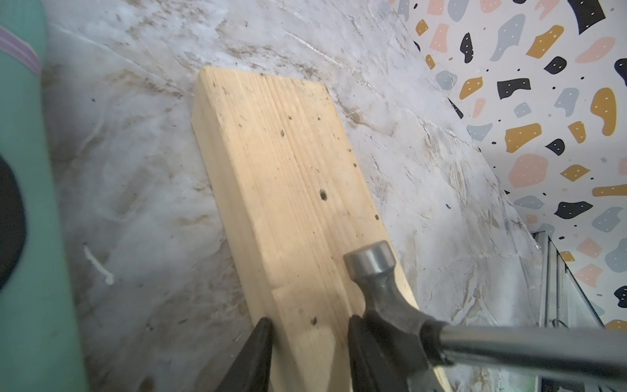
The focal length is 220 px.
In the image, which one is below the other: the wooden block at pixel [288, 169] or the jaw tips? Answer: the jaw tips
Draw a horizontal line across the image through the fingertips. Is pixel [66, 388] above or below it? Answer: below
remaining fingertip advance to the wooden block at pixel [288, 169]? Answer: 4.2 centimeters
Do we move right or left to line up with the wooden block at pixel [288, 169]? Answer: left
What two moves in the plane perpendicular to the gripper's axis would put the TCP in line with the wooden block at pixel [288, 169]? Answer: 1.1 centimeters left, 5.3 centimeters up
